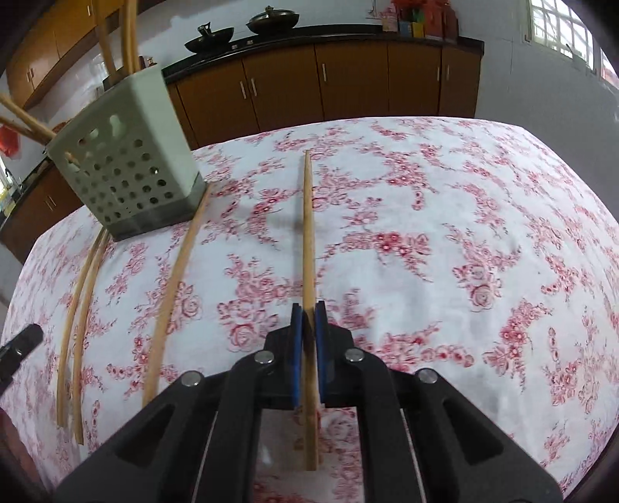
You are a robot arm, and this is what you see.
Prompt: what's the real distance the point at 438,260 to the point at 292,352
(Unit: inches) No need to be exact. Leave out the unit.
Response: 5

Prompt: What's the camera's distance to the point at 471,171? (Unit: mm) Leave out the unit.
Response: 204

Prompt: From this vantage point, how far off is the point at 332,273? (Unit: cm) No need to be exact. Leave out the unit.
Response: 15

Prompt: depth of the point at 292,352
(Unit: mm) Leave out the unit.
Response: 84

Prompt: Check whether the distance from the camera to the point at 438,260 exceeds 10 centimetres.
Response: Yep.

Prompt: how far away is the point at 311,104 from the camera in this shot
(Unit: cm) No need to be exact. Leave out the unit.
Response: 116

